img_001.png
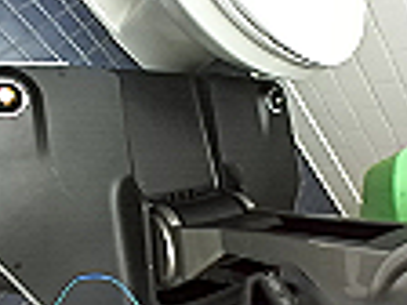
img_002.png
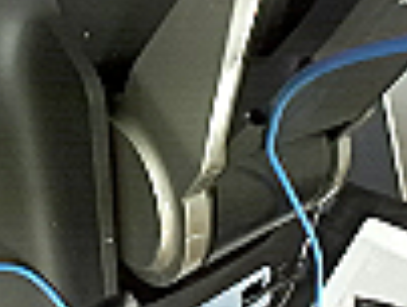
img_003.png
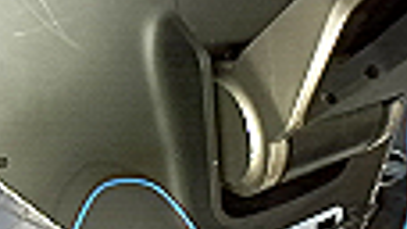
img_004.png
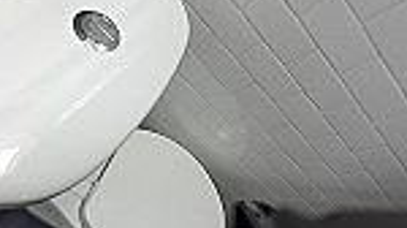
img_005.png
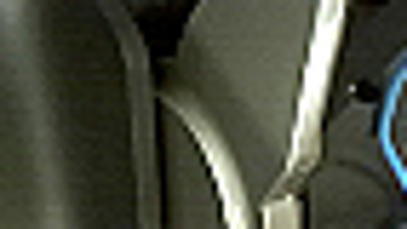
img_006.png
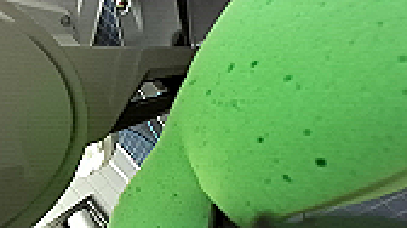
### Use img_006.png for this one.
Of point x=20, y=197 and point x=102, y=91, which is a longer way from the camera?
Between point x=102, y=91 and point x=20, y=197, the one that lies farther from the camera is point x=102, y=91.

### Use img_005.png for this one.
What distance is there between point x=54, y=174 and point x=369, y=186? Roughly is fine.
Point x=369, y=186 lies at a distance from point x=54, y=174 of about 0.14 m.

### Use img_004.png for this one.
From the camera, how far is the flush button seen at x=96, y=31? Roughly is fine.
The flush button seen at x=96, y=31 has a depth from the camera of 0.29 m.

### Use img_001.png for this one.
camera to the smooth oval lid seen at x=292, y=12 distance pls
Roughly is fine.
The photo places the smooth oval lid seen at x=292, y=12 at a depth of 0.52 m.

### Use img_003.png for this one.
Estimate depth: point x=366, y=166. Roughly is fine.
Point x=366, y=166 lies at roughly 0.47 m from the camera.

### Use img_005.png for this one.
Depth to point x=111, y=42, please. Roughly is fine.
The z-distance from the camera to point x=111, y=42 is 0.21 m.

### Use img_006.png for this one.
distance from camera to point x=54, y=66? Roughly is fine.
Relative to the camera, point x=54, y=66 sits at a depth of 0.11 m.

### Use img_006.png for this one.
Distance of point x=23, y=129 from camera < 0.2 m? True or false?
True.

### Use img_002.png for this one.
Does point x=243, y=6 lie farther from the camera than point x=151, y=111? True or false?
False.

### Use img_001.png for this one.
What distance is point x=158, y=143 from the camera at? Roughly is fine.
Along the camera's viewing axis, point x=158, y=143 is 0.61 m out.

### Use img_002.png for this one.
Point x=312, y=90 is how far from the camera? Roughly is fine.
As far as I can tell, point x=312, y=90 is 0.18 m from the camera.

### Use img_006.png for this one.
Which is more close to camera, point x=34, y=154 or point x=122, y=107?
Of the two, point x=34, y=154 and point x=122, y=107, the one nearest the camera is point x=34, y=154.

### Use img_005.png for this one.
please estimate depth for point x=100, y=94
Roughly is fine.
The estimated depth of point x=100, y=94 from the camera is 0.22 m.

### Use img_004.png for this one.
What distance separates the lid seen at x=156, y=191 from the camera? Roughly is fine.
The photo places the lid seen at x=156, y=191 at a depth of 0.68 m.

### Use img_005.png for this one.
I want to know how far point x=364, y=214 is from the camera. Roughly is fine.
The depth of point x=364, y=214 is 0.22 m.

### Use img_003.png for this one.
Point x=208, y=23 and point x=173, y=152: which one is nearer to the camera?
The nearer to the camera, of point x=208, y=23 and point x=173, y=152, is point x=173, y=152.

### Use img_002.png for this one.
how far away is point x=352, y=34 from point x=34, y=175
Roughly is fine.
The vector from point x=34, y=175 to point x=352, y=34 has a length of 0.19 m.

